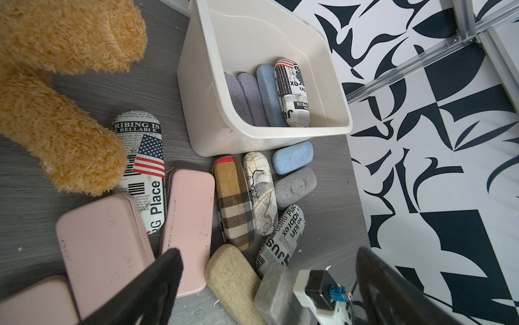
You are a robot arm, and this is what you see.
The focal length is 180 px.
Query: In this camera frame, is the teddy bear above or below where the gripper is pointing, i.e. should it move up or down?
1) down
2) up
Result: 2
Query: Robot, how far forward along the approach axis is the lilac case at (107,253) from your fingertips?
1) 5.2 inches
2) 2.7 inches
3) 1.4 inches
4) 0.7 inches
Result: 2
Query: how much do we shift the wrist sideways to center the fingers on the lilac case at (107,253)
1) right 6.7 inches
2) left 6.7 inches
Result: 2
Query: find the forward offset of the flag-print case at (136,125) from the fingertips along the gripper's axis
1) 13.7 inches
2) 7.2 inches
Result: 2
Query: How much left-right adjustment before the fingers are lined up with the teddy bear?
1) left 7.3 inches
2) right 7.3 inches
Result: 1
